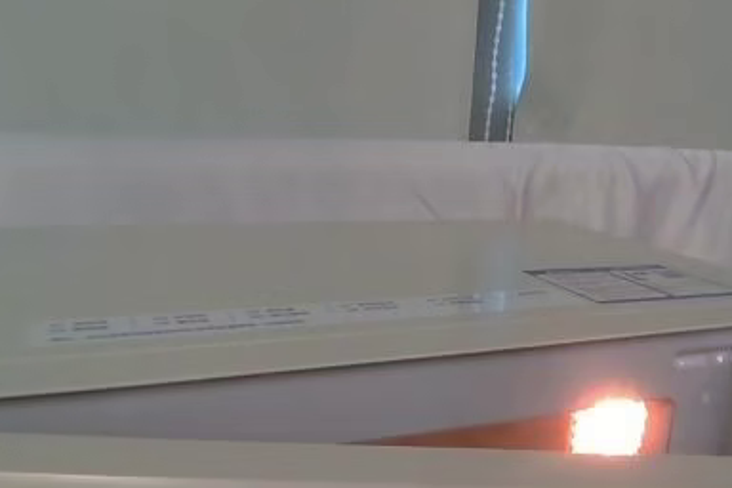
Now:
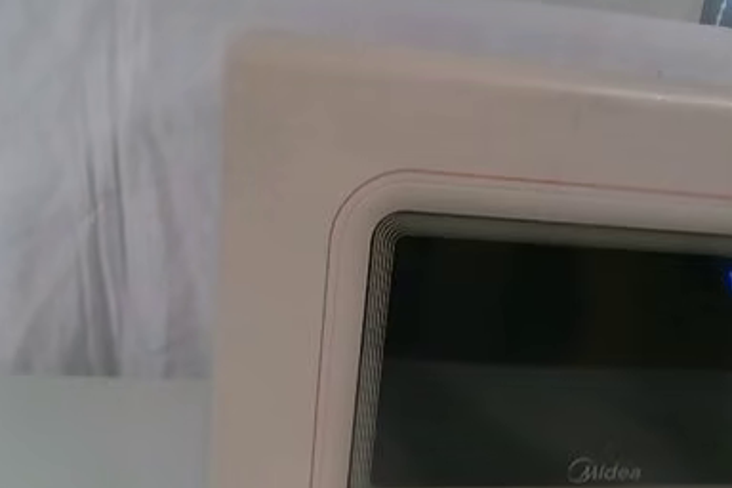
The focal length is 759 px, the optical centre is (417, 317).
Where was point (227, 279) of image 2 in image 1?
out of view
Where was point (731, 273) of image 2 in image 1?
out of view
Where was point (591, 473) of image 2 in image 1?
out of view
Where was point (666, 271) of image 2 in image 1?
out of view
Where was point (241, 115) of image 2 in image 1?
out of view
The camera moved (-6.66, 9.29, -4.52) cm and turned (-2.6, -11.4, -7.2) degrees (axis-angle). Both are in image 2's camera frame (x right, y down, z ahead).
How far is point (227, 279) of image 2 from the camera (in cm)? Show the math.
In image 1: out of view, so can't triangulate
Depth: about 26.0 cm
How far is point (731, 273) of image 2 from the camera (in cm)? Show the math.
In image 1: out of view, so can't triangulate
Depth: about 31.1 cm
